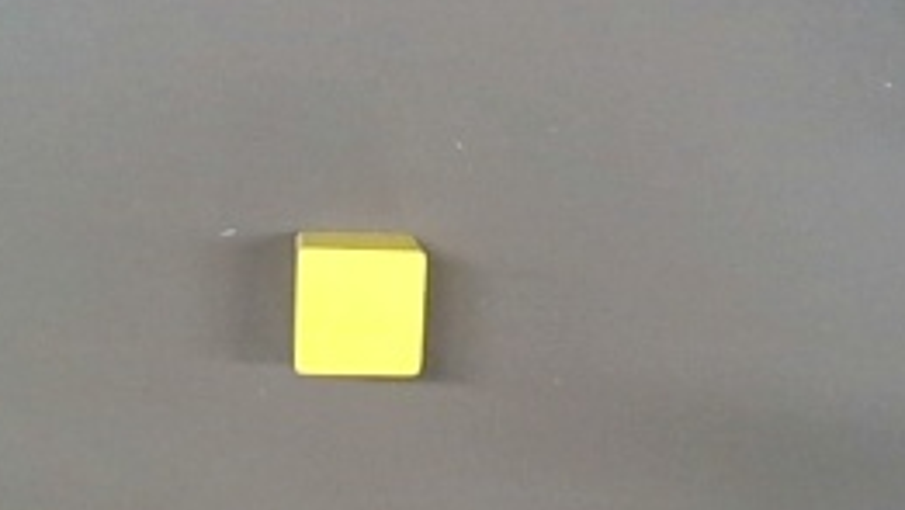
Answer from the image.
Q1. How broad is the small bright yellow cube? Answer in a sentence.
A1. The small bright yellow cube is roughly 0.050 meters across.

